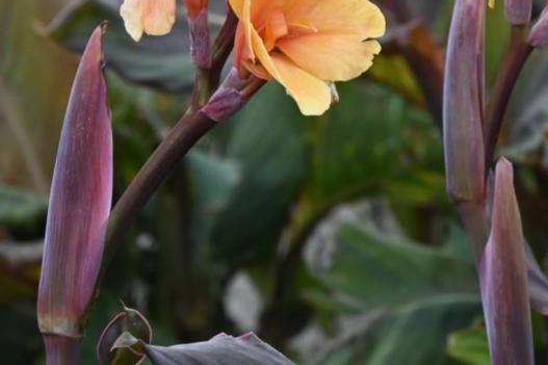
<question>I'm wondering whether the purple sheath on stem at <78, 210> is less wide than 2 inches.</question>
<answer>Yes</answer>
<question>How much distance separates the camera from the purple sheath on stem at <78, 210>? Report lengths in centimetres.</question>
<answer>119.9 centimetres</answer>
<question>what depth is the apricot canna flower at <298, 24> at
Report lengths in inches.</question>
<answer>47.4 inches</answer>
